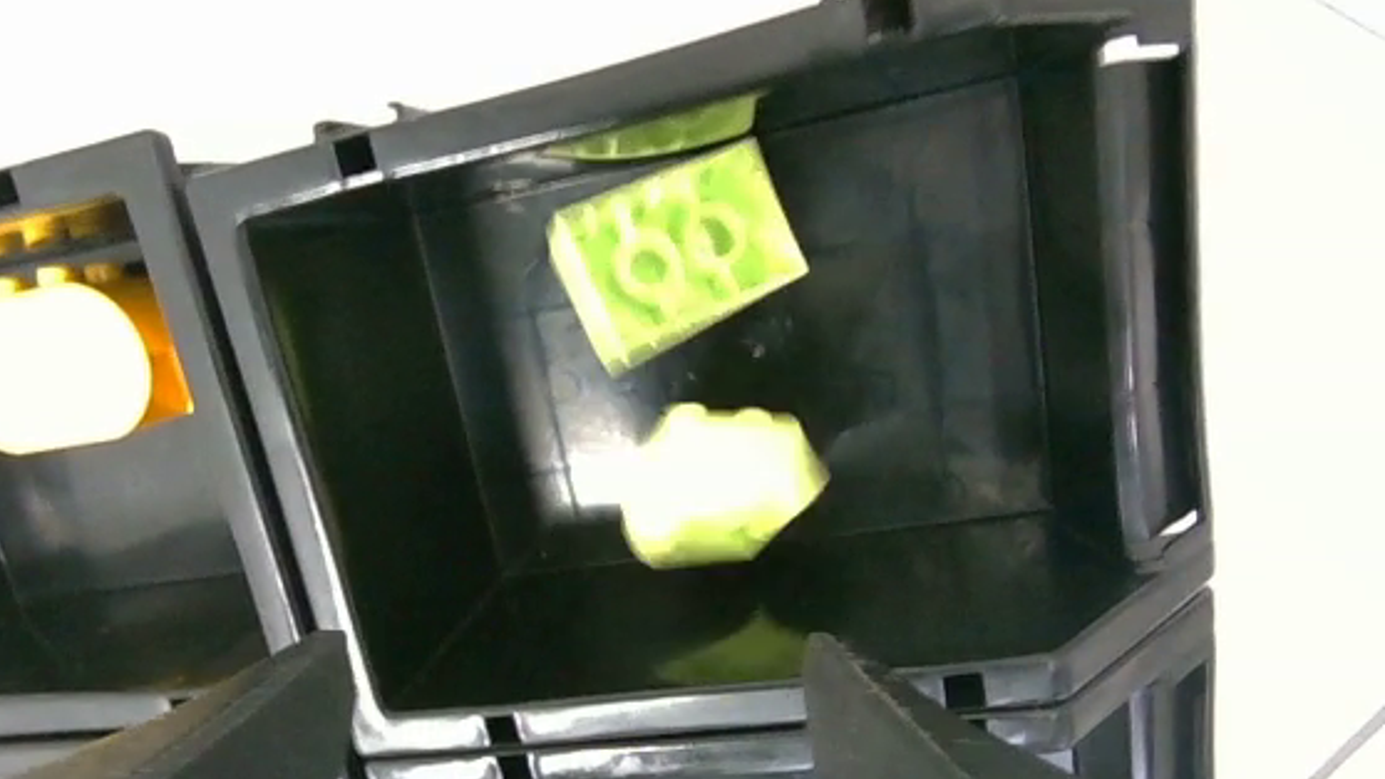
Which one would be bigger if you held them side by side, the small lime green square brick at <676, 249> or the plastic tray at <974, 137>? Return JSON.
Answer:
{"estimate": "plastic tray"}
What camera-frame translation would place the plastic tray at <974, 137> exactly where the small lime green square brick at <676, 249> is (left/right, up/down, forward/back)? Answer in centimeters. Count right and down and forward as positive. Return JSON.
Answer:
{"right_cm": -6.6, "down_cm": 2.6, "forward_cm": -0.2}
